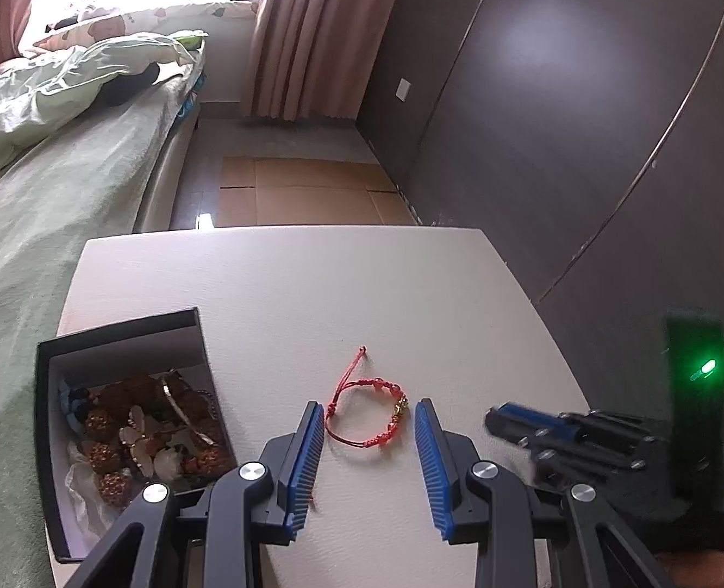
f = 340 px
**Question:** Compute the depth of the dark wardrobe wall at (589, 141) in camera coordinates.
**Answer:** The dark wardrobe wall at (589, 141) sits about 528 mm away.

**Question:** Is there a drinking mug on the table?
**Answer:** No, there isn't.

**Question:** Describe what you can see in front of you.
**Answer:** A pale table holds a red cord bracelet and an open, dark-edged box filled with brown beads and other small items. Black gripper fingers with blue pads reach in from the bottom, and another black device with a green light is at the right. Behind the table are a bed with green bedding, flattened cardboard on the floor, a pinkish curtain and a dark panelled wall.

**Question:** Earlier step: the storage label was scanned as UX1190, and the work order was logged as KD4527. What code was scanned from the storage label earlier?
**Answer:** UX1190

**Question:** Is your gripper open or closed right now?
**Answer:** My gripper is open, with a clear gap between its blue-padded fingers.

